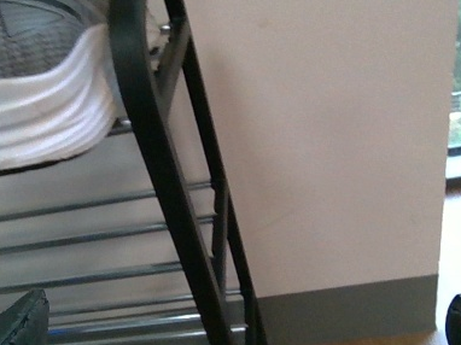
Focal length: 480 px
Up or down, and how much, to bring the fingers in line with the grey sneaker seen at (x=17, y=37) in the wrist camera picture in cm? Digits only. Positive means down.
-2.3

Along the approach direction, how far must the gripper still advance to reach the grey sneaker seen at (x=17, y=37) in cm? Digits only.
15.6

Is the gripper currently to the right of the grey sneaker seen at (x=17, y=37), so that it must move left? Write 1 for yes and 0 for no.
1

